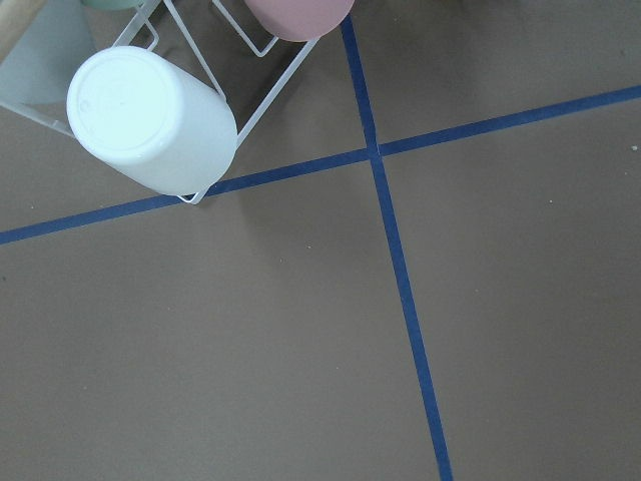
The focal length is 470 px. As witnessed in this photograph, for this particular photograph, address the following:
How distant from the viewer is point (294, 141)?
37.8cm

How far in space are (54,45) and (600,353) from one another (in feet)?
1.42

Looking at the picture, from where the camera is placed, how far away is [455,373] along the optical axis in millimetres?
367

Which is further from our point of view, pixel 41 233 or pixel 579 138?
pixel 41 233

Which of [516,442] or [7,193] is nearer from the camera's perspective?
[516,442]

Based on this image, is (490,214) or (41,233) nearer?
(490,214)

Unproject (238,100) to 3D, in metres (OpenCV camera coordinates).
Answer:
(-0.067, -0.116, 0.380)

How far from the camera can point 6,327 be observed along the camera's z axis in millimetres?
391

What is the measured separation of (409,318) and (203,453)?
7.86 inches

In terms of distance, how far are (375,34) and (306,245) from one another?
0.583 ft

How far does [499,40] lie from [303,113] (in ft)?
0.54

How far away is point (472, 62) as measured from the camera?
0.37 m

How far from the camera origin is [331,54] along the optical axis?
1.235 feet

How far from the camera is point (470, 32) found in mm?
369

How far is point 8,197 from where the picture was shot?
1.287 ft

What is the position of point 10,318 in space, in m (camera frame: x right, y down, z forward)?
(-0.262, 0.063, 0.391)

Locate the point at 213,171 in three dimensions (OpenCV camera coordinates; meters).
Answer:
(-0.065, -0.043, 0.283)

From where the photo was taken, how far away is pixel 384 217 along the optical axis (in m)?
0.37

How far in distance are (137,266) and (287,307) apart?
0.423 ft

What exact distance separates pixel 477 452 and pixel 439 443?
0.099 ft

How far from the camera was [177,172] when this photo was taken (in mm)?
255
